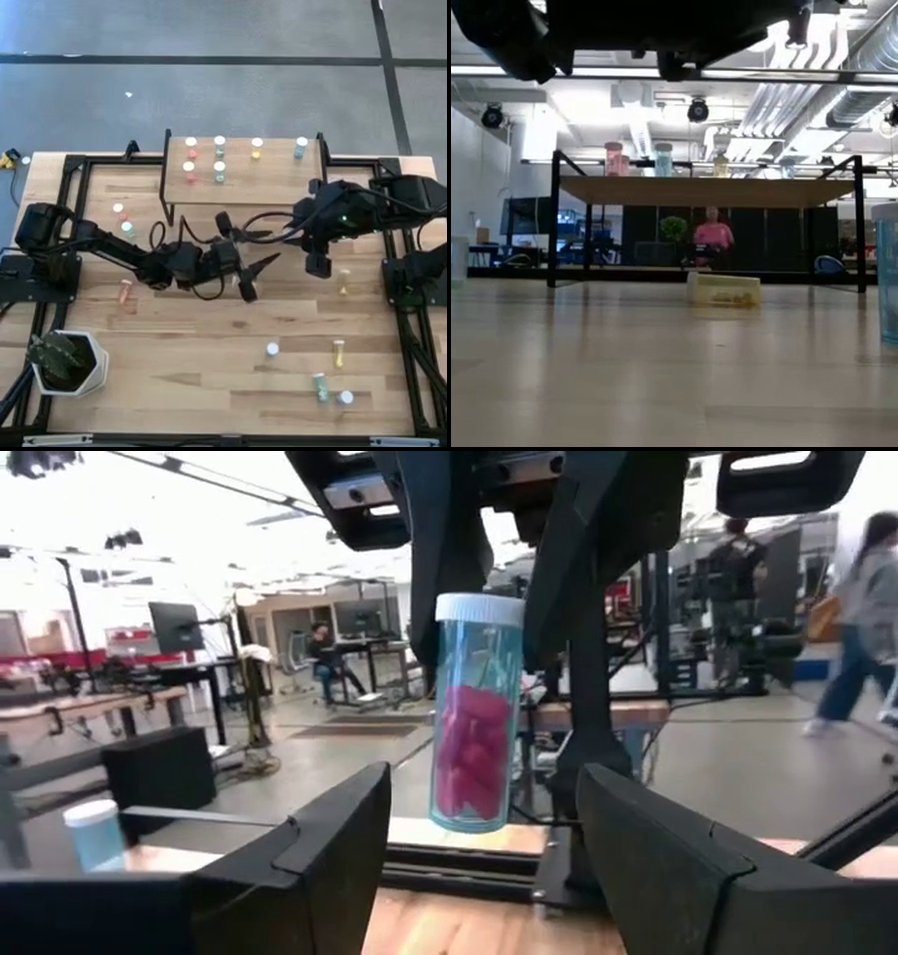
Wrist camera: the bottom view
Going by the hand-eye camera, the hand must shift toward the medicine bottle at 477,713 up.
To be in line with the medicine bottle at 477,713, the fingertips should slide 0.4 centimeters to the left.
The z-distance from the camera to the medicine bottle at 477,713 is 10.7 centimeters.
